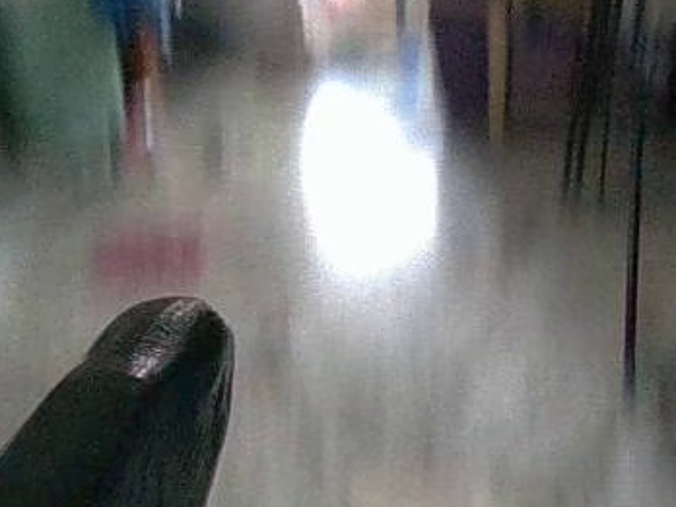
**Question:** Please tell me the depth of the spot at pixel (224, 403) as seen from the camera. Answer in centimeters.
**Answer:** 10.3cm

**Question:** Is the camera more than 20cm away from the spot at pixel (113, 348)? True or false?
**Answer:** False

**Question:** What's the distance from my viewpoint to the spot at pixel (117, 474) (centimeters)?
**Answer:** 6.6cm

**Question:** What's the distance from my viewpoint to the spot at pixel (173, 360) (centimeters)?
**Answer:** 8.2cm

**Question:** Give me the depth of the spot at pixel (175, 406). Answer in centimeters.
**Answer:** 8.0cm

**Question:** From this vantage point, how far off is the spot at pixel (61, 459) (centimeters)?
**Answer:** 6.7cm

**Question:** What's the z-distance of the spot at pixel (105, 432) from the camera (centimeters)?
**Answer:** 7.0cm

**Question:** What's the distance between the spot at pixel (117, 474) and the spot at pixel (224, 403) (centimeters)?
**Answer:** 3.6cm

